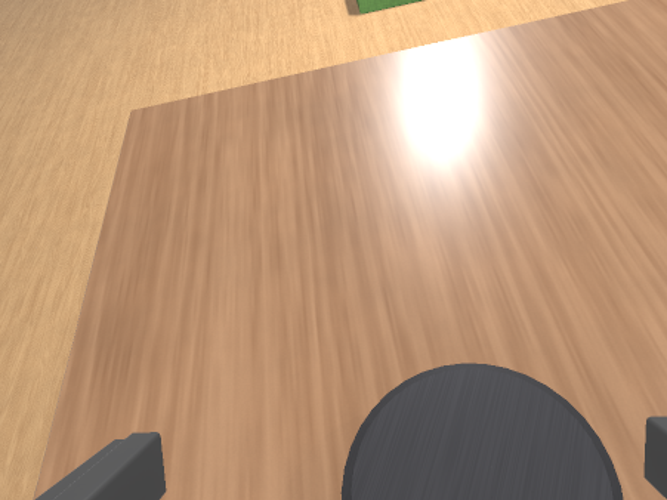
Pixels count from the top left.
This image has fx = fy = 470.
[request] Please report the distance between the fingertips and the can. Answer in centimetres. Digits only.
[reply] 5.5
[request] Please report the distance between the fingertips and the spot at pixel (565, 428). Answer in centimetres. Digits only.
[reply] 7.3
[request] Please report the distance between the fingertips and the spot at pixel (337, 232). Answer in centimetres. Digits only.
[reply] 17.1
